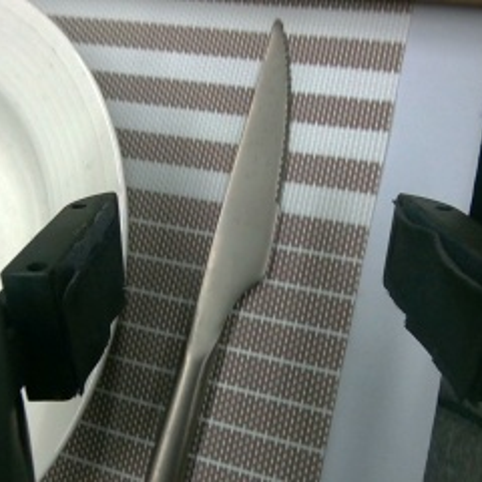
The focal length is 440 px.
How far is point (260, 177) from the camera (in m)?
0.157
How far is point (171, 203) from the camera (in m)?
0.163
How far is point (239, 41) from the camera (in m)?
0.165
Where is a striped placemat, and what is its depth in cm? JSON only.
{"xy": [322, 201], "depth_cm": 15.3}
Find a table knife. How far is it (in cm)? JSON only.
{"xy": [242, 250], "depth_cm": 15.4}
